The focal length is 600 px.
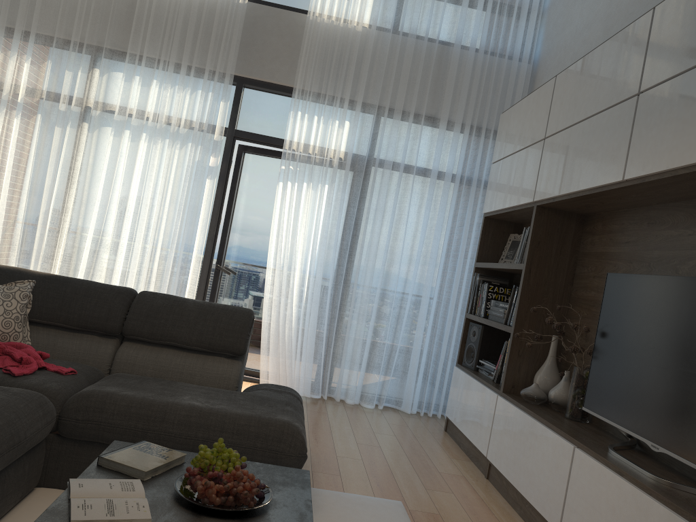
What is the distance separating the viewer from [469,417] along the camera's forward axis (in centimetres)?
406

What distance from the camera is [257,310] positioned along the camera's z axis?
17.2ft

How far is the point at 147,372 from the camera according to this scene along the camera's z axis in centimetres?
305

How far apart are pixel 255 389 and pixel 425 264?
87.8 inches

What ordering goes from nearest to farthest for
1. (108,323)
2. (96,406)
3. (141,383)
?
(96,406)
(141,383)
(108,323)

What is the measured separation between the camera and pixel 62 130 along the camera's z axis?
15.3ft

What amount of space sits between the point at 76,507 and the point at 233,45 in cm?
402

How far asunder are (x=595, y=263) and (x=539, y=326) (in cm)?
50

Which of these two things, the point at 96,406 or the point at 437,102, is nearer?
the point at 96,406

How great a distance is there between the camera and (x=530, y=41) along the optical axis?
4.98 metres

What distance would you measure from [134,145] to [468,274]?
9.55 feet

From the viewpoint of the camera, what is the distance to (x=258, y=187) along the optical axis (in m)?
5.26

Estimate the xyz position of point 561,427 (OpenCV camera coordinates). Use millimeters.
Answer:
(1023, 798, 2884)

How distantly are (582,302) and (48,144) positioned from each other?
410 cm

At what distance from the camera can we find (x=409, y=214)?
5029 millimetres

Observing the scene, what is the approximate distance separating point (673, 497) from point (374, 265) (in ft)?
10.0

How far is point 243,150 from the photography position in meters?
5.23

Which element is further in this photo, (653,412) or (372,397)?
(372,397)

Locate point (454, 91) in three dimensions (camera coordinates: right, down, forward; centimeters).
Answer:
(89, -142, 506)

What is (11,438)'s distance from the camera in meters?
1.97

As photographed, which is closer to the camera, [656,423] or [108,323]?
[656,423]

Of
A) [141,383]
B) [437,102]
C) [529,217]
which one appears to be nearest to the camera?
[141,383]

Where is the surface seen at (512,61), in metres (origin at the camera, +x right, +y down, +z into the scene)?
(1.38, -1.67, 5.06)
